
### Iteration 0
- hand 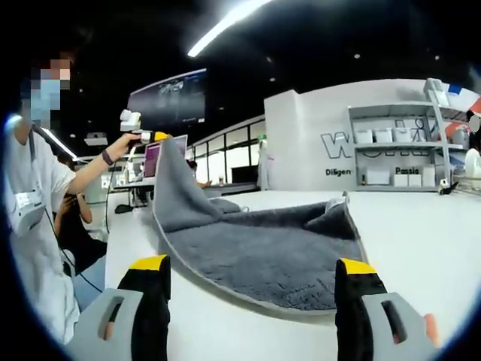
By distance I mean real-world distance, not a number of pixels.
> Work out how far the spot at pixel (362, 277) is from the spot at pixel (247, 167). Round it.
3.9 metres

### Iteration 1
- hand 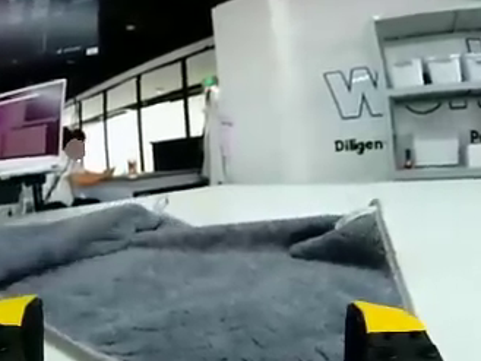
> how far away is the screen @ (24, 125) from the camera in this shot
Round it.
0.7 metres

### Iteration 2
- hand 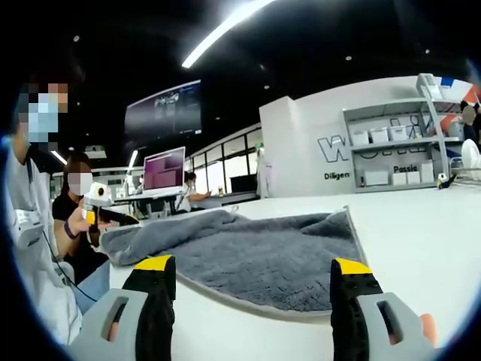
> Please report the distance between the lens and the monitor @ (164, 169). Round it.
0.8 metres
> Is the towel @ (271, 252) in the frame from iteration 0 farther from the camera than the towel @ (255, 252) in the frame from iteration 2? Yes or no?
no
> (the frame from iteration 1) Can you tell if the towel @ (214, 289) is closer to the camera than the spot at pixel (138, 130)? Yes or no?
yes
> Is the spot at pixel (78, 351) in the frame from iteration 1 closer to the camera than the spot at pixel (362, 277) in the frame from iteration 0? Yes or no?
no
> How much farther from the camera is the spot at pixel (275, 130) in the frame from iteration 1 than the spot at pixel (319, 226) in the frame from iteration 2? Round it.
2.6 metres
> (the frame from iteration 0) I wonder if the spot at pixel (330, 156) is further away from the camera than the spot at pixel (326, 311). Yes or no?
yes
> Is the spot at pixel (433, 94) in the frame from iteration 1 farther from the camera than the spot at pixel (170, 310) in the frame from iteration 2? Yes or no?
yes
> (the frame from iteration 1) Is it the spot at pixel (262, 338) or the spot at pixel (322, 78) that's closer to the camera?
the spot at pixel (262, 338)
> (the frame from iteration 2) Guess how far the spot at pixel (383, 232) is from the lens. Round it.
0.2 metres
